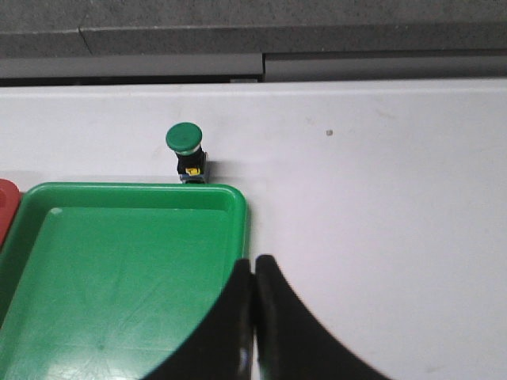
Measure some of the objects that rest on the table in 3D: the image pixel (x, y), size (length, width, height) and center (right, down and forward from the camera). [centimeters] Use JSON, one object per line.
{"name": "black bottle with green cap", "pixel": [184, 138], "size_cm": [3.7, 3.5, 7.7], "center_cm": [-6.9, -3.3, 43.1]}

